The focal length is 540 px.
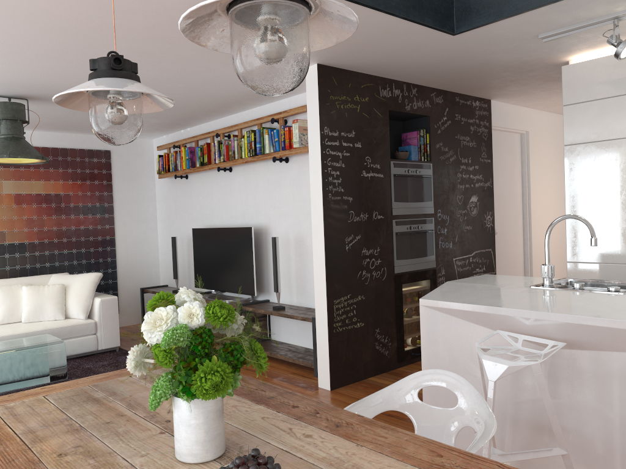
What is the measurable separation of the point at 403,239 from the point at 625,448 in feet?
8.68

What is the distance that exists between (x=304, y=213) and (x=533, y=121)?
3.15 meters

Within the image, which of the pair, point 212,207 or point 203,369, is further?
point 212,207

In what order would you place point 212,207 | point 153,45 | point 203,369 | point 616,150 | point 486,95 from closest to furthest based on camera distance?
1. point 203,369
2. point 153,45
3. point 616,150
4. point 486,95
5. point 212,207

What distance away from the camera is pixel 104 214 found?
7.00 m

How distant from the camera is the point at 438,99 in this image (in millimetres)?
5104

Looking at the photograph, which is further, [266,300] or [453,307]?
[266,300]

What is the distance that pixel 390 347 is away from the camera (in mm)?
4647

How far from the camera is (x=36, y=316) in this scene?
5.38 meters

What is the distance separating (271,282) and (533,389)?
334 cm

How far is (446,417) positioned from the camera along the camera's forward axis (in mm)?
2101

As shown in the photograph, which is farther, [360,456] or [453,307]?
[453,307]

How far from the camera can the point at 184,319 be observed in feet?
4.42

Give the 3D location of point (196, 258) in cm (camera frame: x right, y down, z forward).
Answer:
(-136, 28, 634)

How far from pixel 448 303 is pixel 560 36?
2.05m

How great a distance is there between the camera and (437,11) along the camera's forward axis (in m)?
3.40

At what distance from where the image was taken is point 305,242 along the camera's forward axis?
5151 millimetres

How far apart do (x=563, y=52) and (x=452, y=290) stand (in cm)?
221

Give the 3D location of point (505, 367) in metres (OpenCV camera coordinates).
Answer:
(0.82, 0.57, 2.29)

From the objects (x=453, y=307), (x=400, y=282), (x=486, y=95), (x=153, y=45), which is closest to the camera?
(x=453, y=307)

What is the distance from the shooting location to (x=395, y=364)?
4.69 meters

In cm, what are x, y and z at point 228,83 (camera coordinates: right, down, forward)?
(-71, -128, 458)

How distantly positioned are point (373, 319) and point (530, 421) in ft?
6.40
